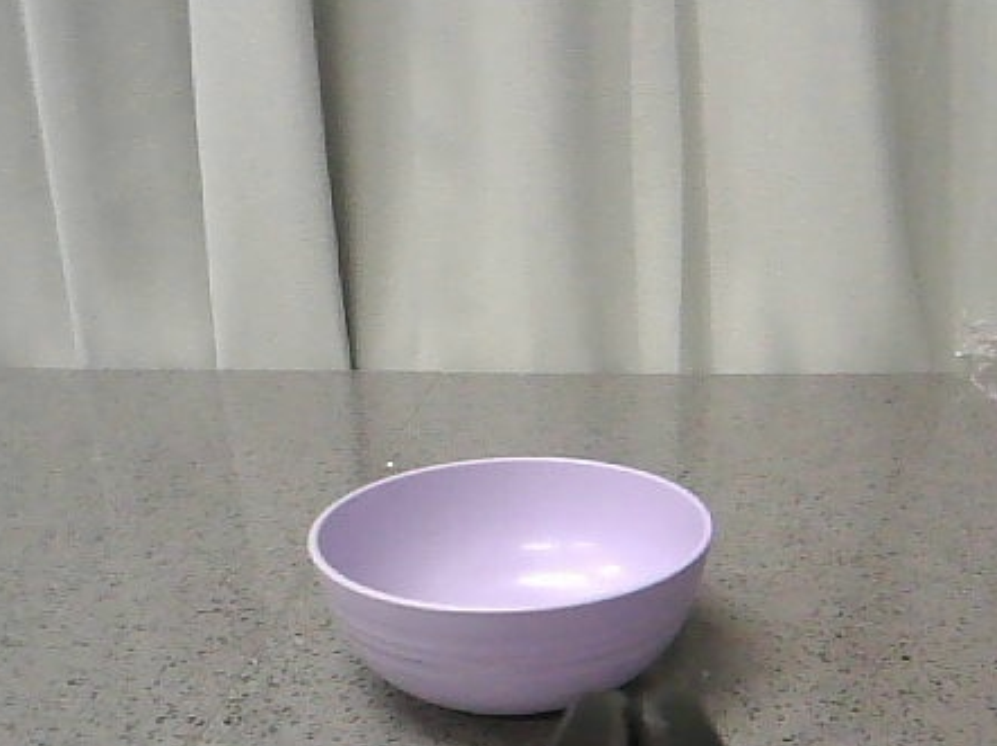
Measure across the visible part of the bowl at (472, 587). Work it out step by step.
Physical size ~ 11.4 cm
Edge pixels: (325, 587), (698, 587)
Size in the image = 698 - 325 = 373 px
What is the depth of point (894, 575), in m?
0.477
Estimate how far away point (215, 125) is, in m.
0.742
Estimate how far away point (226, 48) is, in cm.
72.4
